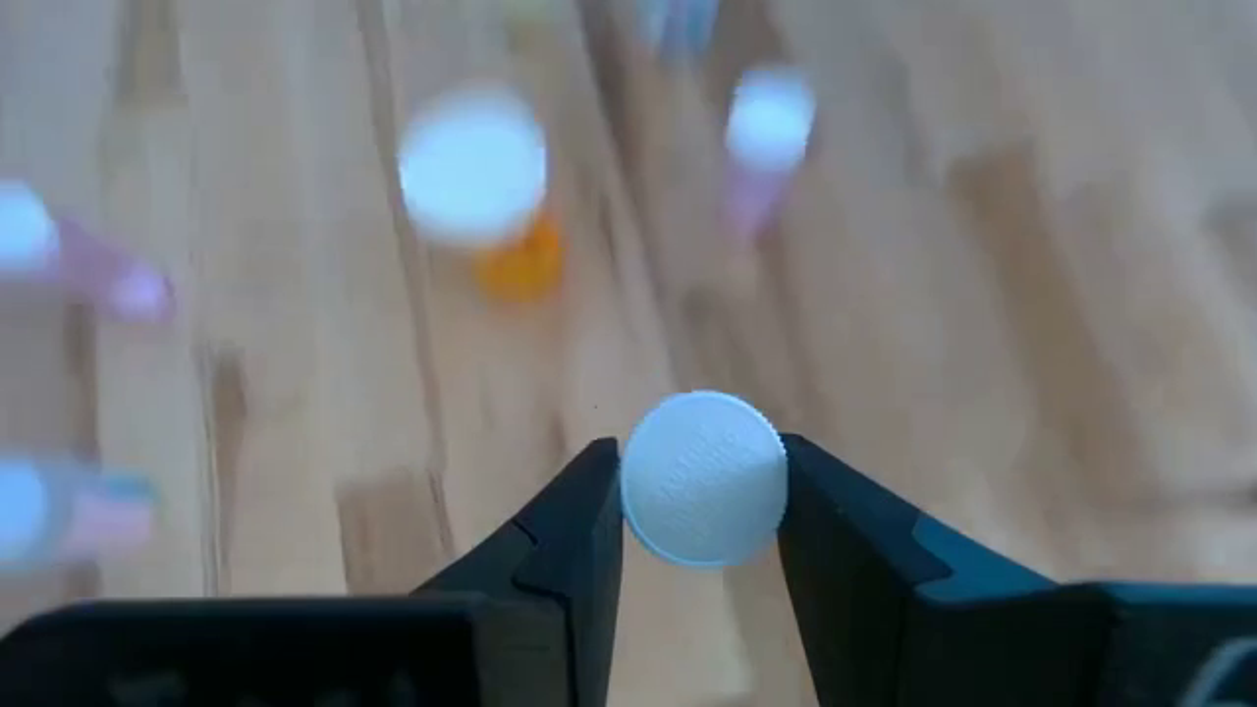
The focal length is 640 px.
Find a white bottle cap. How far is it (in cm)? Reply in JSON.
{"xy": [774, 101], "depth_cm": 20.2}
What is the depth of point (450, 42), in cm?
28.4
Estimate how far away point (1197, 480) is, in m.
0.229
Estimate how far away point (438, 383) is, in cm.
24.4
